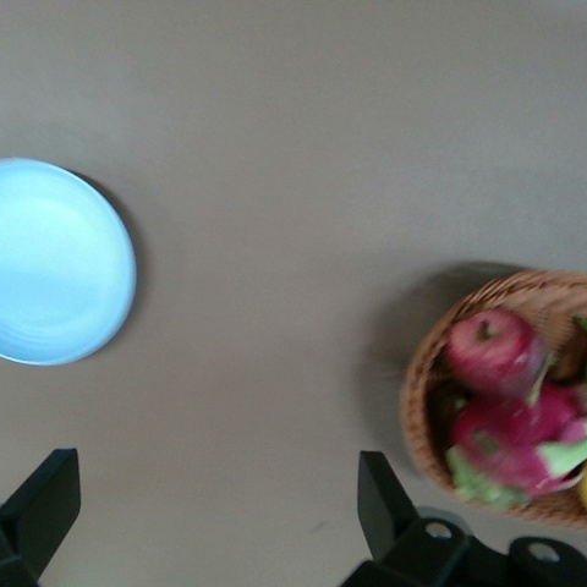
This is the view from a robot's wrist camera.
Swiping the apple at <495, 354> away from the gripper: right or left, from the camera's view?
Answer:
right
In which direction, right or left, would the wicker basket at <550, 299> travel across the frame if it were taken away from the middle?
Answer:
right
